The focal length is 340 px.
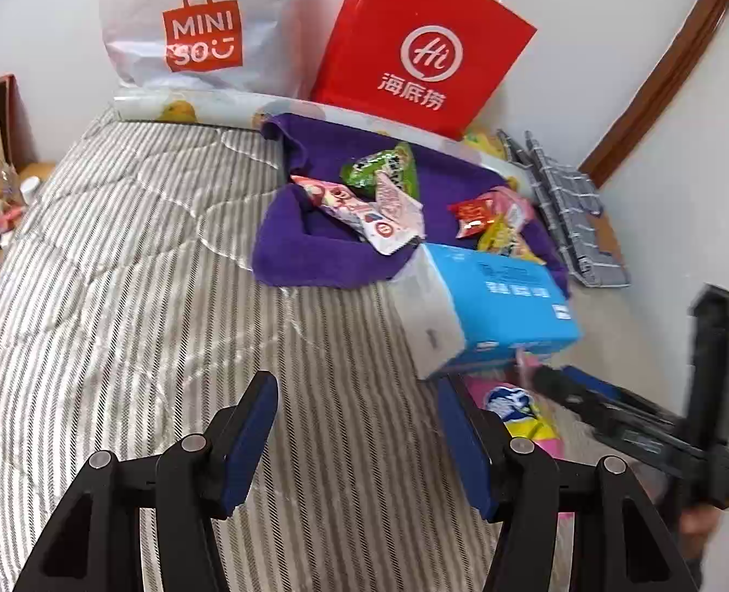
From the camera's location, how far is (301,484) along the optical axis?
0.16 metres

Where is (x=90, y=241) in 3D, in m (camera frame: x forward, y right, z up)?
(0.191, -0.210, 0.042)

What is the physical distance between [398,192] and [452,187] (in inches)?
6.81

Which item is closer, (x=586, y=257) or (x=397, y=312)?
(x=397, y=312)

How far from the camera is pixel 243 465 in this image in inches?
2.96

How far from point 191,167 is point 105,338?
19.1 cm

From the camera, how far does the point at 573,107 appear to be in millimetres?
543

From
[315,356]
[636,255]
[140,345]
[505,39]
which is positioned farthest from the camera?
[636,255]

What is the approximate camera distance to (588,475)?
63 millimetres

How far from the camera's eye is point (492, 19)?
0.30 metres

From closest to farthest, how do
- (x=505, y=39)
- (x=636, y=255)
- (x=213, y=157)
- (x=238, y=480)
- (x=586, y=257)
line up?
(x=238, y=480) → (x=213, y=157) → (x=505, y=39) → (x=586, y=257) → (x=636, y=255)

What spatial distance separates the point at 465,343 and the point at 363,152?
0.929ft

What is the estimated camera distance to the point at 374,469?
0.18 m

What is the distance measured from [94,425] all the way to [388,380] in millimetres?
192

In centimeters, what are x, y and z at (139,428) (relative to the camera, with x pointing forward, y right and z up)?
(14.3, -12.3, -7.3)

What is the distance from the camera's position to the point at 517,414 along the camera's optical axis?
0.18 metres

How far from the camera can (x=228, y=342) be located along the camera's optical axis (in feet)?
0.65

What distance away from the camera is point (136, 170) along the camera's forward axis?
0.812ft

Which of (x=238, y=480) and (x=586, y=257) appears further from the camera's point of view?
(x=586, y=257)

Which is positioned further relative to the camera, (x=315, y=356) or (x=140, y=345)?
(x=315, y=356)

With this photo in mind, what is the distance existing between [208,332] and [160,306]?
0.04m

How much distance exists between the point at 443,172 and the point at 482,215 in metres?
0.12

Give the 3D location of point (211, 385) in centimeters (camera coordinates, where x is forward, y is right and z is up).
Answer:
(17.7, -9.0, -5.3)
